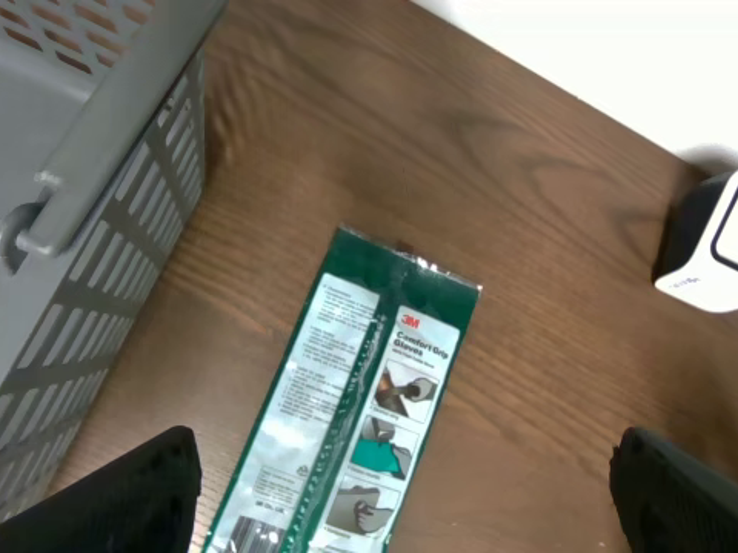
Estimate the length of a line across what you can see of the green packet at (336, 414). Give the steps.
True size ≈ 13.6 cm
Edge pixels: (271, 387), (423, 450)
Size in the image = √((423 - 271)² + (450 - 387)²) = 165 px
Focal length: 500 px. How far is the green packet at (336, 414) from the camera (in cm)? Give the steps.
Depth = focal length × true size / size in the image = 500 × 13.6 / 165 = 41.2 cm
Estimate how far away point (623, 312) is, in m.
0.501
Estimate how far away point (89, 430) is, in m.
0.369
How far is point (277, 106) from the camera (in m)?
0.445
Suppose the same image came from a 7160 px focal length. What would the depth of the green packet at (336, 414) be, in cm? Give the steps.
Depth = focal length × true size / size in the image = 7160 × 13.6 / 165 = 590.2 cm
